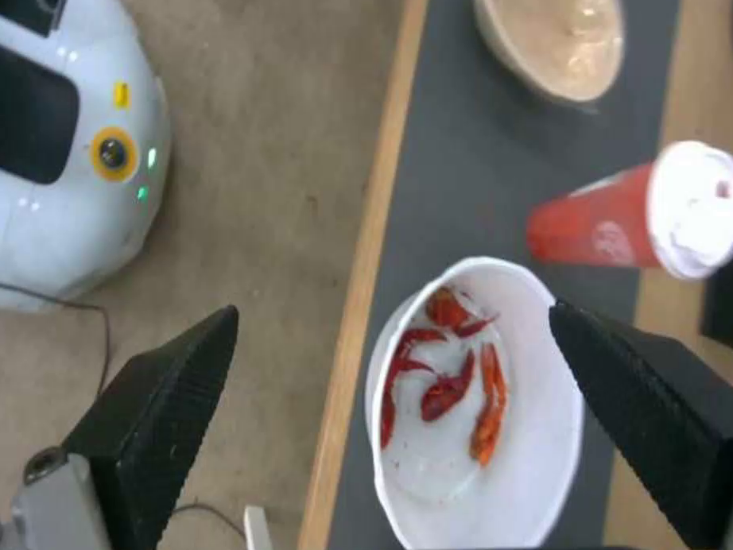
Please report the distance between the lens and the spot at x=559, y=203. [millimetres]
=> 437 millimetres
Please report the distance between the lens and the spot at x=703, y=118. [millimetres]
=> 609 millimetres
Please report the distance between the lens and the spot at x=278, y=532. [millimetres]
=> 1197 millimetres
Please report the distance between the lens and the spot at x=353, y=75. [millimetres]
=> 1279 millimetres
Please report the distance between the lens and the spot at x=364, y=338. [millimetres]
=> 436 millimetres
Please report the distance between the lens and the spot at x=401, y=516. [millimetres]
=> 397 millimetres
